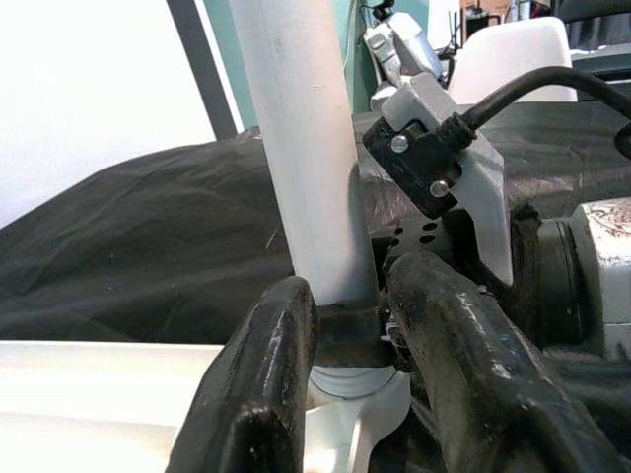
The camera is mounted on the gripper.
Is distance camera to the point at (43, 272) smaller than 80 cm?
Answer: Yes.
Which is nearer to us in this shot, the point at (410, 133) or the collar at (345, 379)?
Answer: point at (410, 133)
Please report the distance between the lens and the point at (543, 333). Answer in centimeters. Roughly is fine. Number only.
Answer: 14
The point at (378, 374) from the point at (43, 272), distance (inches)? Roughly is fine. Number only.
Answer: 16
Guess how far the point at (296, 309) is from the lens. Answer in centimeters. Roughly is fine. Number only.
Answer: 8
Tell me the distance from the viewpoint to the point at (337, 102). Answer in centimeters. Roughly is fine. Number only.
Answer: 14
